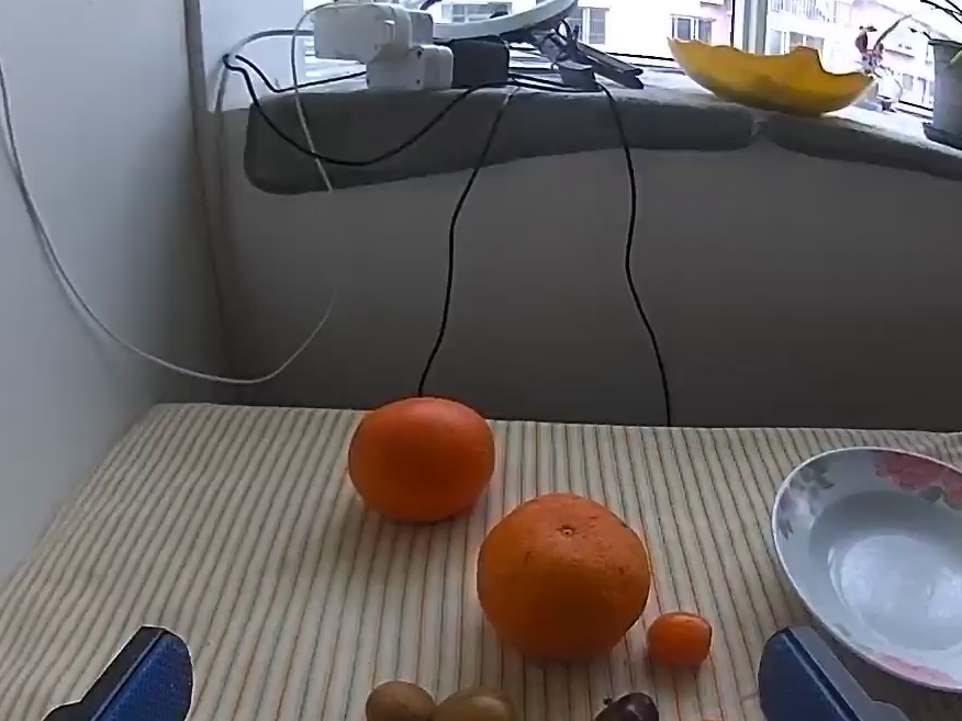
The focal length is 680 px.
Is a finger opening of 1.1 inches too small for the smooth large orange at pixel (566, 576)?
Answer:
yes
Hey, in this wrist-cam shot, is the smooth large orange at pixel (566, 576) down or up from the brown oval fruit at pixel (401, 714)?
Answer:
up
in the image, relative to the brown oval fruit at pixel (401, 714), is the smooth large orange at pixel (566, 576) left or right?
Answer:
right
